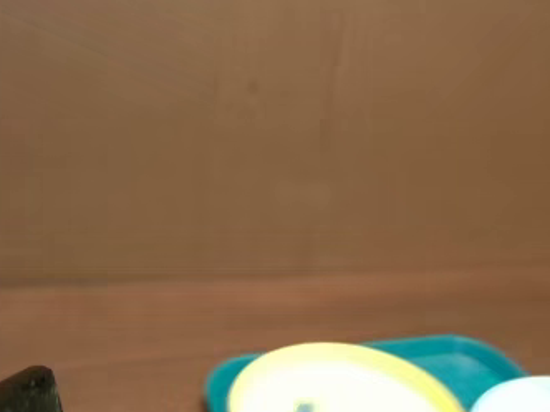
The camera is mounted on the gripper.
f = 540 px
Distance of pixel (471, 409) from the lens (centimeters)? About 46.3 cm.
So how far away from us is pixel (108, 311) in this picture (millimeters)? About 573 mm.
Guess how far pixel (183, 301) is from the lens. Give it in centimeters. About 60.8 cm.
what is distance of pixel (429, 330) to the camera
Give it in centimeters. About 60.0 cm.
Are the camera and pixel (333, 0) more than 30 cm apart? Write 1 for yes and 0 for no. 1
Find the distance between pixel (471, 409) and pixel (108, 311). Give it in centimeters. About 36.9 cm.
